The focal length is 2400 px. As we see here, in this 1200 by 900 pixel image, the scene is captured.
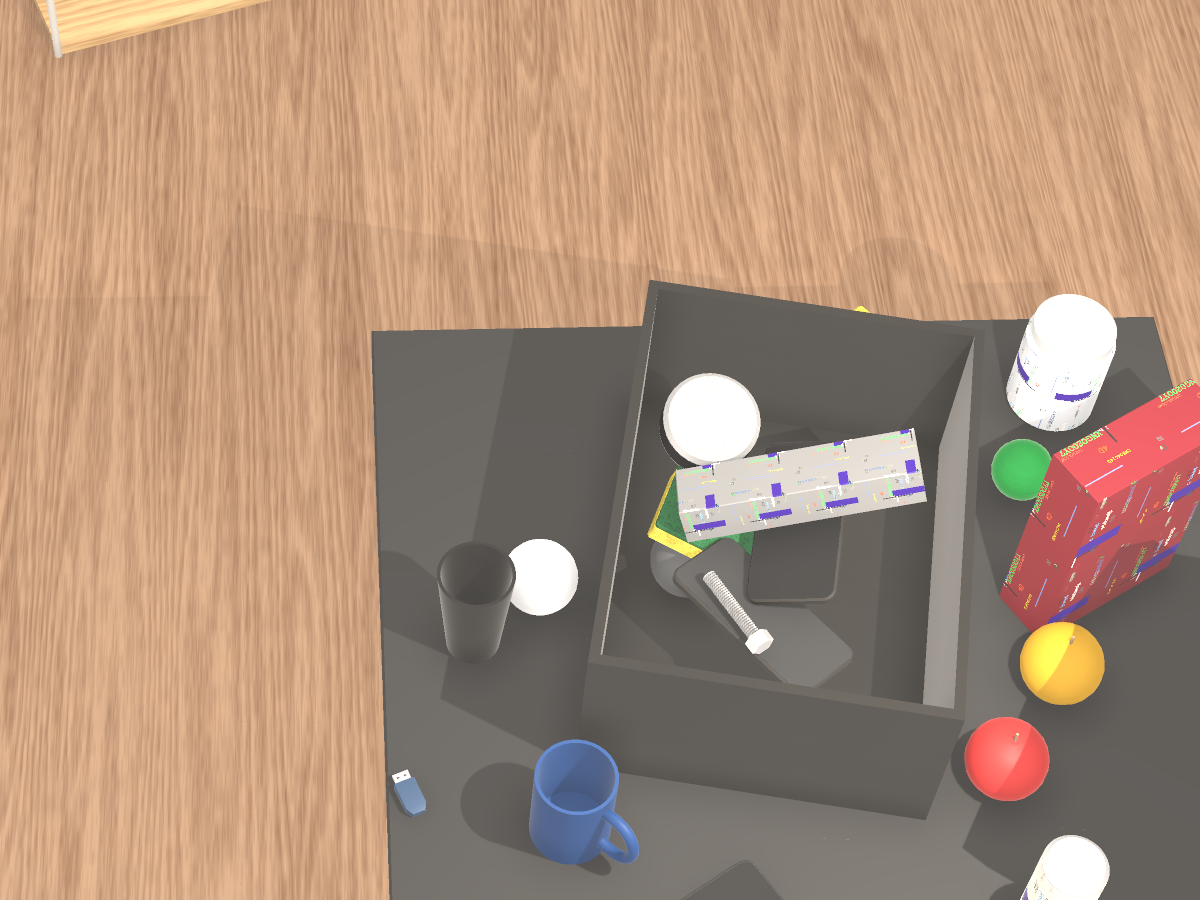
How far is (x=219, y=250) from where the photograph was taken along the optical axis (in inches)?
123.36

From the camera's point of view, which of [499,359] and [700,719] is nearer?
[700,719]

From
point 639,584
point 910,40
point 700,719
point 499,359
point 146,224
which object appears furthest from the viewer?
point 910,40

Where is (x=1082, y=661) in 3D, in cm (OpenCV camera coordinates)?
(41.3, 18.1, 205.4)

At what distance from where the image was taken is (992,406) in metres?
2.29

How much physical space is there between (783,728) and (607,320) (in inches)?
49.11

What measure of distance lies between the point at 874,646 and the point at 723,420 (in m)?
0.25

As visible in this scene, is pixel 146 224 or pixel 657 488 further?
pixel 146 224

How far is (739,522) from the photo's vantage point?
2026 millimetres

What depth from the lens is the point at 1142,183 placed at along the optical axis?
10.903 ft

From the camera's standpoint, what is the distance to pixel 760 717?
6.320 ft

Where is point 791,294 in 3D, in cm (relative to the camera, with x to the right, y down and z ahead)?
(25.2, -20.5, 316.0)

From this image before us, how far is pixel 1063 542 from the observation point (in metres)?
2.03

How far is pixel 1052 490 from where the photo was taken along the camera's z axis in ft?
6.60

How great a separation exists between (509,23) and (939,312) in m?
0.76

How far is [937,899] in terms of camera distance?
1.98m

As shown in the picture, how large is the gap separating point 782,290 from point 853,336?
102.8 cm
